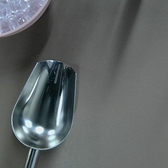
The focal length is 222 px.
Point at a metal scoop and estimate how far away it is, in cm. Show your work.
Position in the image: (45, 105)
Edges: (11, 116), (63, 141)
Span in the image = √((63 − 11)² + (141 − 116)²) = 58 px
True span ≈ 9.4 cm
Depth = focal length × true span ÷ span in the image = 222 × 9.4 ÷ 58 = 36.0 cm
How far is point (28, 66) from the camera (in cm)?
39.8
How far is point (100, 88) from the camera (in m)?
0.394
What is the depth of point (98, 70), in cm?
39.4
